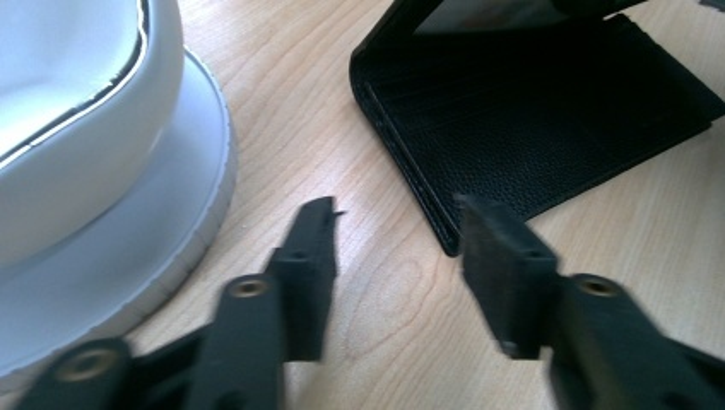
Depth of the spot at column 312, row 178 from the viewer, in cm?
16.2 centimeters
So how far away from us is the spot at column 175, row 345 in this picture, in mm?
65 millimeters
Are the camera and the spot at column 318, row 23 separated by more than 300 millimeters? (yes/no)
no
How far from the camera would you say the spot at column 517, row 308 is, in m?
0.075 meters
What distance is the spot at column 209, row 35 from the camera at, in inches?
7.8 inches
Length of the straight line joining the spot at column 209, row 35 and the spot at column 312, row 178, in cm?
10.6 centimeters
